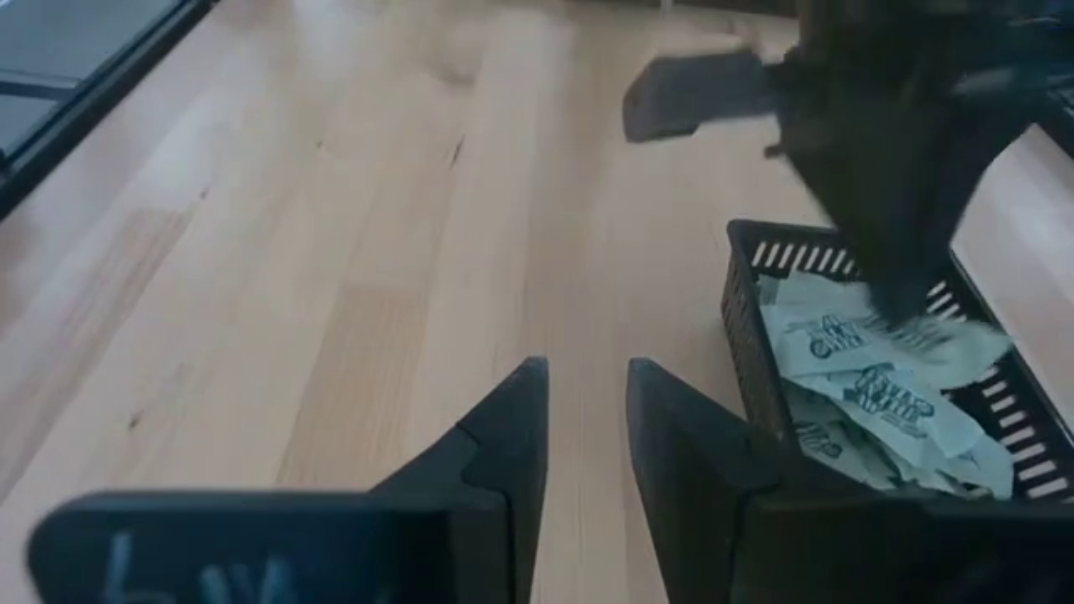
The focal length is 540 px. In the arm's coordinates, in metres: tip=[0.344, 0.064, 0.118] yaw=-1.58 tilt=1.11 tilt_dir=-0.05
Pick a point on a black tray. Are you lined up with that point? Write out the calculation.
Black tray: pixel (1004, 401)
Going straight down, the gripper lands at: (538, 581)
Error right in the picture ~ 0.191 m
Error up in the picture ~ 0.062 m
Picture right, in the arm's axes = (cos(yaw), sin(yaw)) = (cos(-1.58), sin(-1.58)) = (-0.009, -1.000)
Picture up, in the arm's axes = (-sin(yaw), cos(yaw)) = (1.000, -0.009)
Move = error right * picture right + error up * picture up = 0.191 * (-0.009, -1.000) + 0.062 * (1.000, -0.009) = (0.060, -0.192) m
Goal = tip + move = (0.344, 0.064) + (0.060, -0.192) = (0.404, -0.128) m
Distance to move = sqrt(0.060**2 + (-0.192)**2) = 0.201 m
Lined up (within 0.02 m)? 0.201 >= 0.02, so no
